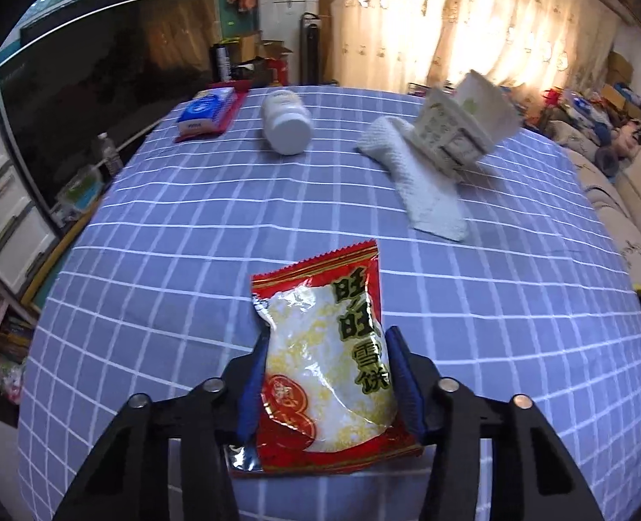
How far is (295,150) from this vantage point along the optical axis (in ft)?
0.736

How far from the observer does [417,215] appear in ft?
0.582

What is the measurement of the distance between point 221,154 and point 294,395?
9.08 inches

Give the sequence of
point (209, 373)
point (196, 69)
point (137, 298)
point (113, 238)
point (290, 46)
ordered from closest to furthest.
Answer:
point (209, 373), point (137, 298), point (113, 238), point (196, 69), point (290, 46)

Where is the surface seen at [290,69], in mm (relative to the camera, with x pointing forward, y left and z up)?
(1846, 266, 1654)

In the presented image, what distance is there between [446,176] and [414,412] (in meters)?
0.203

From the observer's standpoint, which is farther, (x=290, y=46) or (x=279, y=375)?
(x=290, y=46)

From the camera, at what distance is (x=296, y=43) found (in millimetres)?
1659

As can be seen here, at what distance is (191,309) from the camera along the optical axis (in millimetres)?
134

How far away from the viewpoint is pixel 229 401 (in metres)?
0.071

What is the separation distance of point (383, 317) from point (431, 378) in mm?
54

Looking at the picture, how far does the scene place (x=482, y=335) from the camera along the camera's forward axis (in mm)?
123

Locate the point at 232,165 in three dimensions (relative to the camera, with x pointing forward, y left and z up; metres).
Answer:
(0.224, 0.081, 0.088)

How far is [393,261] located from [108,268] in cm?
20.1

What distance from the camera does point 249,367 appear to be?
8.8 cm

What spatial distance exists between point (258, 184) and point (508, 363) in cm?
21.3

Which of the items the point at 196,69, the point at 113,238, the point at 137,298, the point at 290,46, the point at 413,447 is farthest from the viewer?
the point at 290,46

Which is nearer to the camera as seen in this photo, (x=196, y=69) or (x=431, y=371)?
(x=431, y=371)

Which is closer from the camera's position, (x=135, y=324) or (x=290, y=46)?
(x=135, y=324)

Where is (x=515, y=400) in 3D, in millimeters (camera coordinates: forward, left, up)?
(58, -62, -44)

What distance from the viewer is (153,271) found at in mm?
150

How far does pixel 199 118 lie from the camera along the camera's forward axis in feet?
0.829

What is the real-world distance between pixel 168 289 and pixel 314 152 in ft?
0.568
